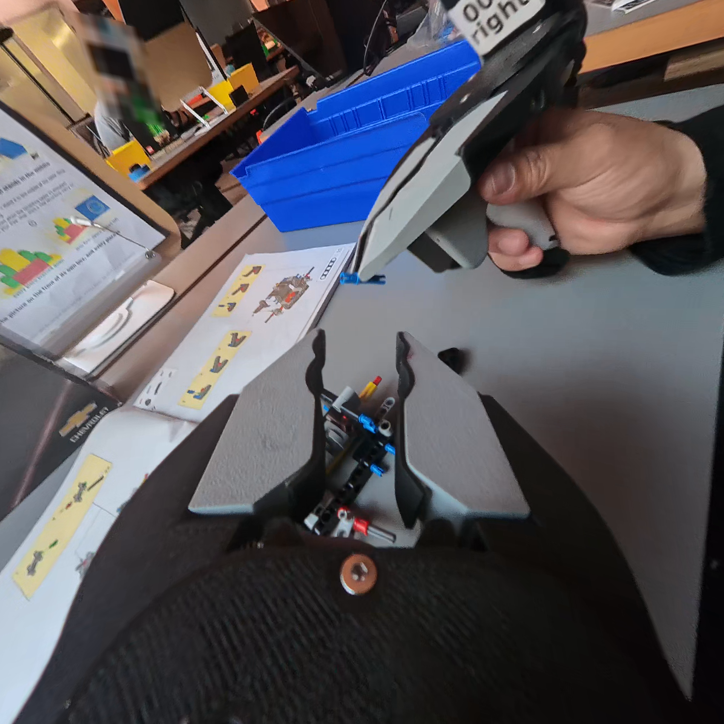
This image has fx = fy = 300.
So how far away from us is the blue bin near (344, 164) in this picture? Answer in centimetres. 34.7
Depth reading at the blue pin near (348, 278)? Answer in centimetres. 14.7
Note to self: check how much farther the open instruction booklet near (270, 309) is from the camera than the partly built lego assembly near (354, 450). Answer in centimetres. 14.5
What is the depth value of the grey table near (548, 391)? Answer in centimetres. 18.8
Could you figure out which of point (502, 488) and point (676, 101) is farther away? point (676, 101)
Please report the distance between the lens and point (441, 508). Answer in centimetres. 6.6
Verify: point (17, 72) has smaller depth from the camera than point (158, 549). (yes/no) no
